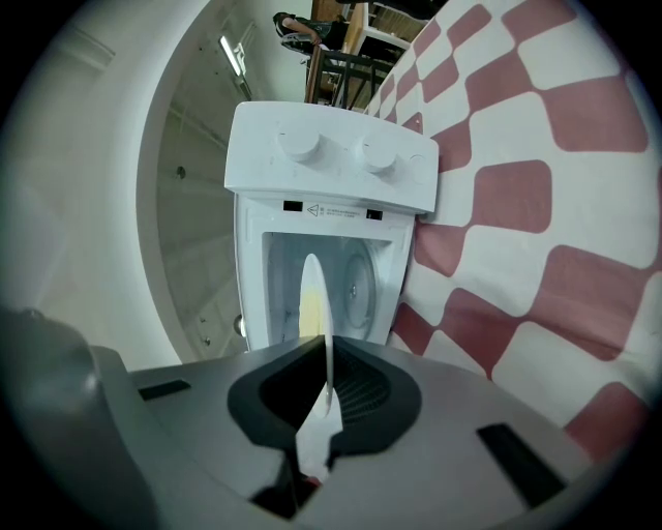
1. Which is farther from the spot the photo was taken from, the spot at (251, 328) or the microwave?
The spot at (251, 328).
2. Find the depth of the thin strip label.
185 millimetres.
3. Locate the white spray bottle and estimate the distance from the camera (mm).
This photo doesn't show any white spray bottle.
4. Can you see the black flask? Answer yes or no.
No.
